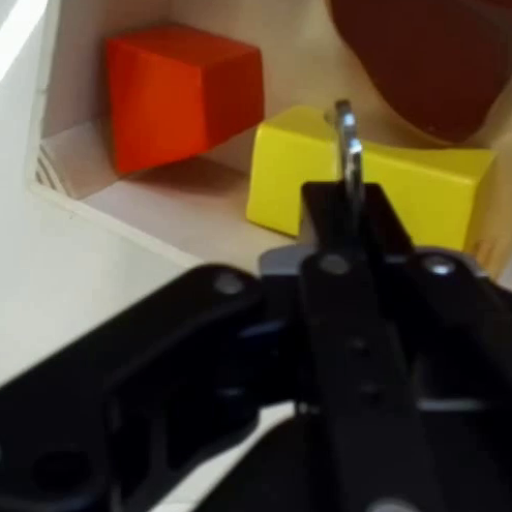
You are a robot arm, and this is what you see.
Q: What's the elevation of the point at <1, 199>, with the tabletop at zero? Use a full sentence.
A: Measured up from the tabletop, the point at <1, 199> is at 0 millimeters.
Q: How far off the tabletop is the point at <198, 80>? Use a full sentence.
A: Relative to the tabletop, the height of the point at <198, 80> is 41 millimeters.
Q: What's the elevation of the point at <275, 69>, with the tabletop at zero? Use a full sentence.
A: The point at <275, 69> is 0 millimeters above the tabletop.
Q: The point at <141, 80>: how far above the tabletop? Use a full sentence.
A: The point at <141, 80> is 42 millimeters above the tabletop.
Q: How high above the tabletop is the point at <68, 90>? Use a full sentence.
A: The point at <68, 90> is 50 millimeters above the tabletop.
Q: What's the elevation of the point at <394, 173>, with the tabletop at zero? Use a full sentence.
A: Relative to the tabletop, the height of the point at <394, 173> is 31 millimeters.
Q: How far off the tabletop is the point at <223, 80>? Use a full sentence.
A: Relative to the tabletop, the height of the point at <223, 80> is 28 millimeters.
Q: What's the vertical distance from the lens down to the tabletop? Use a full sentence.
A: The lens's height over the tabletop is 217 millimeters.
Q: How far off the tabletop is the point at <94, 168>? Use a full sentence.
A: Relative to the tabletop, the height of the point at <94, 168> is 48 millimeters.
